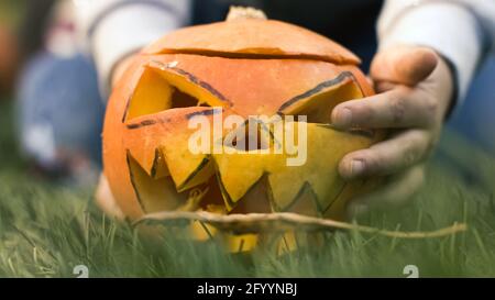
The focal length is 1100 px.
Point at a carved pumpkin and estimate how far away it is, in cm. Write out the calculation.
Location: (244, 92)
Endpoints: (103, 147), (372, 92)
Span in pixels = √((372 - 103)² + (147 - 92)²) = 275 px
True span ≈ 18.8 cm
Depth = focal length × true span / span in pixels = 1100 × 18.8 / 275 = 75.2 cm
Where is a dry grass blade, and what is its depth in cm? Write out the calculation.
Location: (278, 222)
Endpoints: (140, 219), (463, 229)
Span in pixels = √((463 - 140)² + (229 - 219)²) = 323 px
True span ≈ 21.3 cm
Depth = focal length × true span / span in pixels = 1100 × 21.3 / 323 = 72.5 cm
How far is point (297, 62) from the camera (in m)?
0.76
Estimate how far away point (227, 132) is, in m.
0.73
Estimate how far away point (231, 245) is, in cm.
74.0
